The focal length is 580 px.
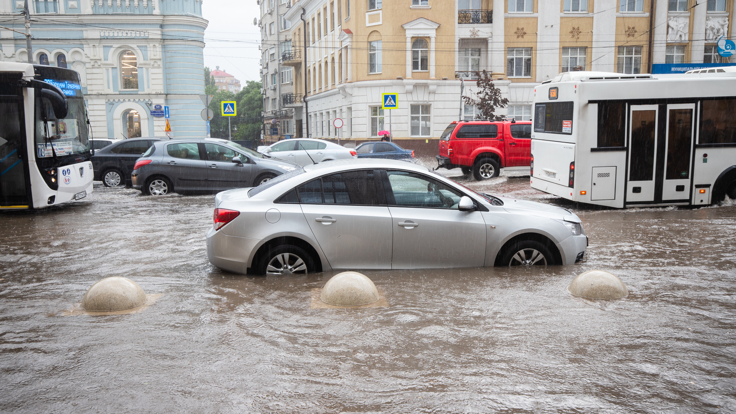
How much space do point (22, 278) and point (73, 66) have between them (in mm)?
31336

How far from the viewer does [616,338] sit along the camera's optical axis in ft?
15.5

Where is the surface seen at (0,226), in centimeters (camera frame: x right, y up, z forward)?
(-704, -38, 1106)

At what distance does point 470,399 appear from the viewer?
370cm

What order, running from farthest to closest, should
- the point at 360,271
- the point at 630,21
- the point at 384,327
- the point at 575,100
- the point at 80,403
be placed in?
the point at 630,21 → the point at 575,100 → the point at 360,271 → the point at 384,327 → the point at 80,403

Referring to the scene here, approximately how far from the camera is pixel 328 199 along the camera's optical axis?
21.1ft

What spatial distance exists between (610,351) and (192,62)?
34384 mm

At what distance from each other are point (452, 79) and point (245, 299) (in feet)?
98.2

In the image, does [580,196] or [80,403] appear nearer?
[80,403]

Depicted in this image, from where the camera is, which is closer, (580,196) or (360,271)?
(360,271)

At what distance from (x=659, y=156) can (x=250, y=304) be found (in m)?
9.49

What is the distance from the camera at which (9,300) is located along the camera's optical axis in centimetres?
611

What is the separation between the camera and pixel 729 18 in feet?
112

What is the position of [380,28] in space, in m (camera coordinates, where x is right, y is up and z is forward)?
(0.76, 10.55, 34.22)

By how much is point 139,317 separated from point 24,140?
28.1 feet

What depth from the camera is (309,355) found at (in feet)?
14.5

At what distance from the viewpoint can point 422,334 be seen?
4.85 m

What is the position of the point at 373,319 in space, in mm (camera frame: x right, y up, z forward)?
(47, -1019, 5230)

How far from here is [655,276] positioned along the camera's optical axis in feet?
22.3

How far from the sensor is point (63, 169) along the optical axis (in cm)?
1277

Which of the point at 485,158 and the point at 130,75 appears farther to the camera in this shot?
the point at 130,75

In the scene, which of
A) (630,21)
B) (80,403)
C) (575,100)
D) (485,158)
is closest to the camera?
(80,403)

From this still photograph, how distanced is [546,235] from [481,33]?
29596mm
